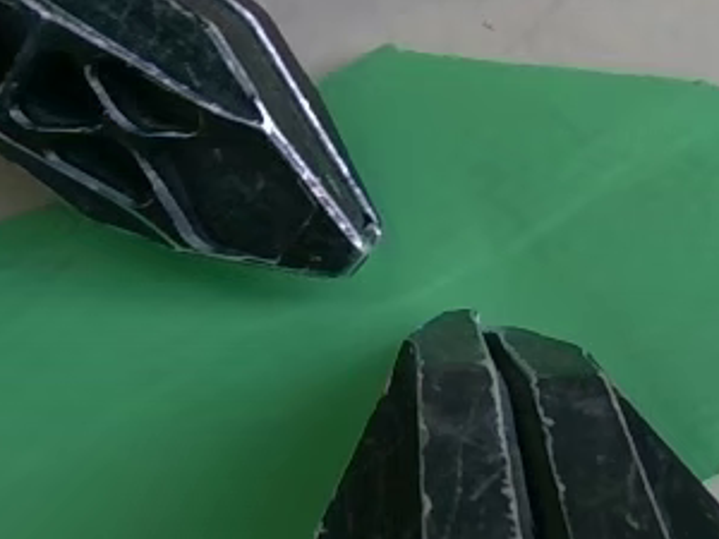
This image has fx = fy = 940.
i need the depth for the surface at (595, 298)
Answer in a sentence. It's roughly 4.3 inches from the lens.
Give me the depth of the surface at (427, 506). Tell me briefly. Maybe 2.5 inches.
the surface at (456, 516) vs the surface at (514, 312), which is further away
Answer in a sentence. It's the surface at (514, 312).
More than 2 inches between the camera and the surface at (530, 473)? Yes
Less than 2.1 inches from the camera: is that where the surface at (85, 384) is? No
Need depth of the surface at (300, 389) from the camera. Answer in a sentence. I'd say 4.2 inches.
